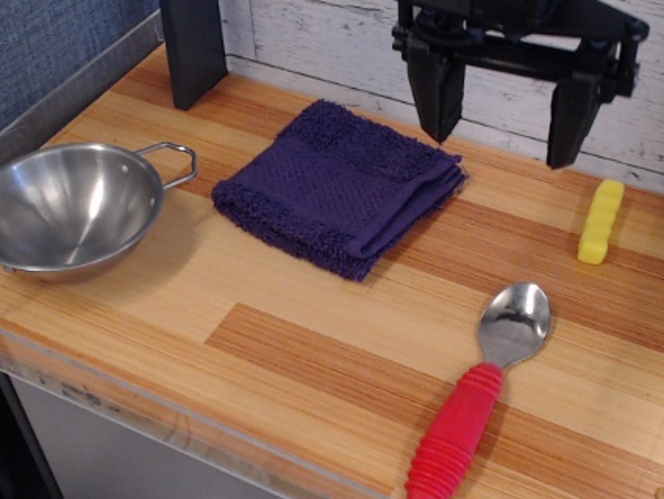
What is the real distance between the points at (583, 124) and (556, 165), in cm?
2.7
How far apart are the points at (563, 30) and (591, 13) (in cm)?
1.6
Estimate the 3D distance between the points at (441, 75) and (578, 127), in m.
0.061
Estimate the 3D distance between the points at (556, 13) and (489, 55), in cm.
3.3
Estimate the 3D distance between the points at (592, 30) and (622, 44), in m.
0.013
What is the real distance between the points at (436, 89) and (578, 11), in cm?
6.6
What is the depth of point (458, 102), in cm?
42.4
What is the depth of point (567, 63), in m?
0.370
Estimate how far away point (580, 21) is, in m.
0.357
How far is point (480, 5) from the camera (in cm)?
36.1
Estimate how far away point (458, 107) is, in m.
0.426
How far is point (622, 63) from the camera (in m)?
0.360
